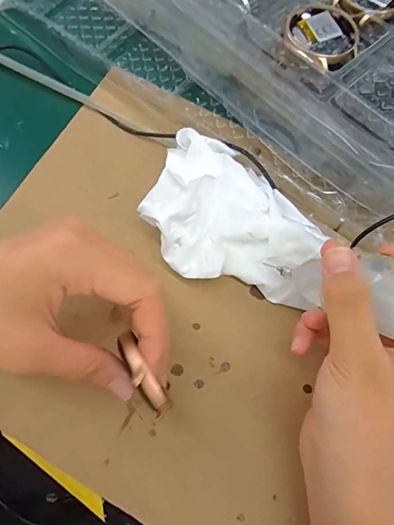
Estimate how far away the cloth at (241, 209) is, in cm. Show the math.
Edge pixels: (139, 214), (308, 302)
True size ≈ 12.0 cm
Size in the image = sqrt((308 - 139)^2 + (302 - 214)^2) = 191 px
Focal length ≈ 390 px
Distance = focal length * true size / size in the image = 390 * 12.0 / 191 = 24.5 cm
